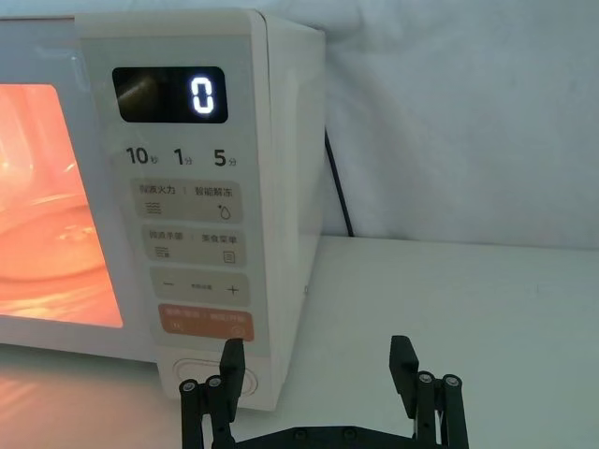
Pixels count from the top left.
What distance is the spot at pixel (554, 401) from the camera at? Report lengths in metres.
0.267 metres
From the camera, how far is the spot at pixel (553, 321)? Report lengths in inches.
13.4 inches
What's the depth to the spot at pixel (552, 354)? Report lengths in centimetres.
30.7 centimetres
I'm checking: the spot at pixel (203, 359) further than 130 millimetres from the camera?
Yes
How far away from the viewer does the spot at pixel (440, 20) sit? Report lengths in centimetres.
36.4 centimetres
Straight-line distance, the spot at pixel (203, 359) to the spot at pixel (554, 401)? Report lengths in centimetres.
25.3 centimetres
